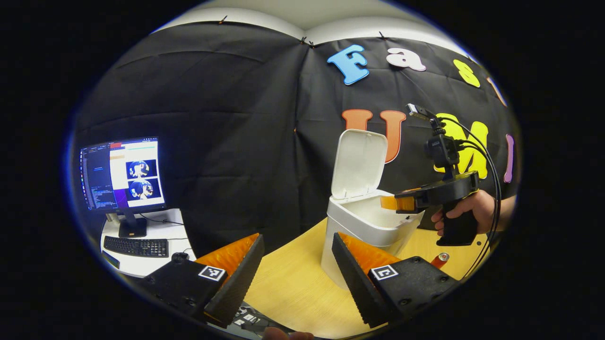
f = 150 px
closer to camera (the spot at [328, 76] vs the spot at [254, 250]): spot at [254, 250]
the spot at [377, 70] camera range (centimeters): 54
larger camera distance the spot at [350, 108] or the spot at [388, 100]: spot at [350, 108]
sensor-to-spot at [206, 190] distance (centimeters): 64
